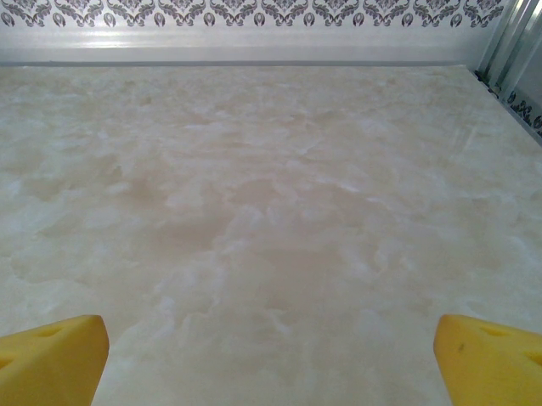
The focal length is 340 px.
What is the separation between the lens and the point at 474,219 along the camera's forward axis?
23.4cm

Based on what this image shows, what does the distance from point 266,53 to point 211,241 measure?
29.9cm

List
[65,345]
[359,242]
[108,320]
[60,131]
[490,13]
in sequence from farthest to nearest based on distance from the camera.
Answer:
[490,13], [60,131], [359,242], [108,320], [65,345]

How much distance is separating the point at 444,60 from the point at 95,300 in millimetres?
476

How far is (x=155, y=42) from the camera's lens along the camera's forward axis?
1.353 ft

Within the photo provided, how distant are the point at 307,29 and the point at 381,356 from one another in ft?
1.23

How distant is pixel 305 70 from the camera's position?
1.306 ft

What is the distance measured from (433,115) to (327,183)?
0.16 m

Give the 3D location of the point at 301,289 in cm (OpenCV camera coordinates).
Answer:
(1.8, 5.0, 19.5)

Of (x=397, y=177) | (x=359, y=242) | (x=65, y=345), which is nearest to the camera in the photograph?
(x=65, y=345)

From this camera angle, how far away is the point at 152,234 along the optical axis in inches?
8.78

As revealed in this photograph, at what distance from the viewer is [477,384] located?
0.08m

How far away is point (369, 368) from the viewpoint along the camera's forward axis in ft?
0.54

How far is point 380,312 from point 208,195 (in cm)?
14.2

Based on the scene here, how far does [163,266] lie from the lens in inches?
8.10

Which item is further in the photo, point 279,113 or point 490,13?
point 490,13

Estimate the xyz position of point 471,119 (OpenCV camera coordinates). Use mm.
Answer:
(198, -82, 326)

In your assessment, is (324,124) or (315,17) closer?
(324,124)

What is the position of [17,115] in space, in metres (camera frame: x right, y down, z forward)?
(-0.248, -0.085, 0.325)

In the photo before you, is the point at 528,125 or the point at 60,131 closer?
the point at 60,131

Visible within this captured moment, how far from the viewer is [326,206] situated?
242 millimetres

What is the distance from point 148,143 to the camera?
0.965 ft

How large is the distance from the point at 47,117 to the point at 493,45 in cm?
51.8
